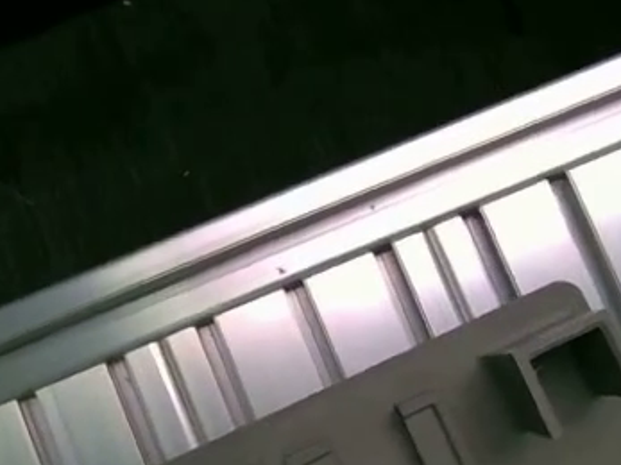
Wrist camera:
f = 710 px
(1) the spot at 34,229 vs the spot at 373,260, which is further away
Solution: the spot at 34,229
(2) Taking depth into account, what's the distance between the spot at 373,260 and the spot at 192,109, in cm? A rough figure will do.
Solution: approximately 92 cm
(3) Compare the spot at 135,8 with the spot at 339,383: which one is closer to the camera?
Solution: the spot at 339,383
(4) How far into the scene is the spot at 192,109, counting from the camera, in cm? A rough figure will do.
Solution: approximately 117 cm
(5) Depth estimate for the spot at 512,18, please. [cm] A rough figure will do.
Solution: approximately 118 cm
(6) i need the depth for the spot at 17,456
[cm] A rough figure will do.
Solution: approximately 28 cm
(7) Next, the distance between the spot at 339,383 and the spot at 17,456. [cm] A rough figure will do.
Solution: approximately 13 cm
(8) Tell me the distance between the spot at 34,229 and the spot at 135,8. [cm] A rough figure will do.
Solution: approximately 40 cm
